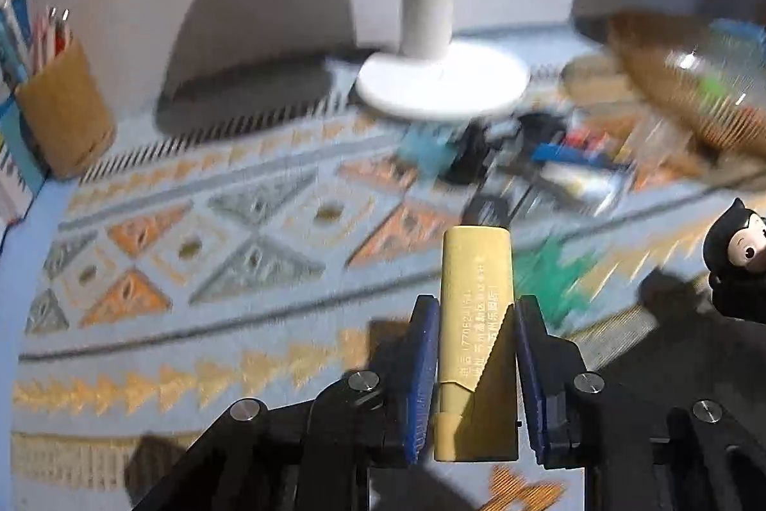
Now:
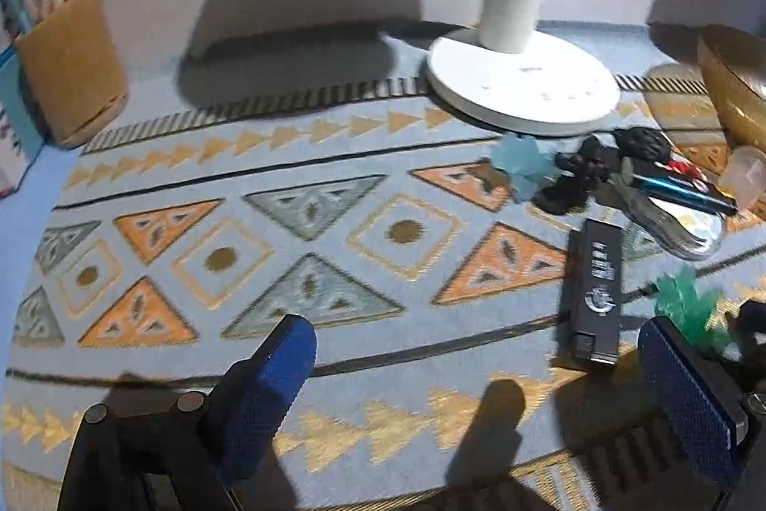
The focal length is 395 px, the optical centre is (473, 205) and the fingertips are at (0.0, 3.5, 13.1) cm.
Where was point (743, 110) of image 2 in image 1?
[655, 82]
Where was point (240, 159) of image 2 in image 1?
[205, 173]
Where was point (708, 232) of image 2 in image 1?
[602, 194]
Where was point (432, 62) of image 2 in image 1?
[360, 76]
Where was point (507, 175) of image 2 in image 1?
[416, 160]
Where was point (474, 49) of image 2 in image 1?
[396, 60]
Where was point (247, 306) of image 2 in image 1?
[207, 280]
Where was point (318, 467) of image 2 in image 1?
[252, 392]
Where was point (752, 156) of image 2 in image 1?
[652, 123]
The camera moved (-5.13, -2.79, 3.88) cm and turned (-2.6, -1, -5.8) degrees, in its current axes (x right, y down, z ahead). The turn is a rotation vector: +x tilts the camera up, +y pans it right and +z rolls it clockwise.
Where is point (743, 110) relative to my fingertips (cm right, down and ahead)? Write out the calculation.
Same point in image 1: (655, 82)
Lens distortion: too large to triangulate
Depth ≈ 24.7 cm
Right of the camera ≈ 20.9 cm
Down from the camera ≈ -7.4 cm
From the fingertips = (right, down, depth) - fingertips = (20.9, -7.4, 24.7) - (0.0, 3.5, 13.1) = (20.9, -10.9, 11.6) cm
Between the fingers? no
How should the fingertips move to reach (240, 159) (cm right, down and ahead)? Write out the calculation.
Same point in image 1: (205, 173)
Lens distortion: too large to triangulate
Depth ≈ 21.9 cm
Right of the camera ≈ -14.8 cm
Down from the camera ≈ -2.9 cm
From the fingertips = (right, down, depth) - fingertips = (-14.8, -2.9, 21.9) - (0.0, 3.5, 13.1) = (-14.8, -6.4, 8.8) cm
Between the fingers? no
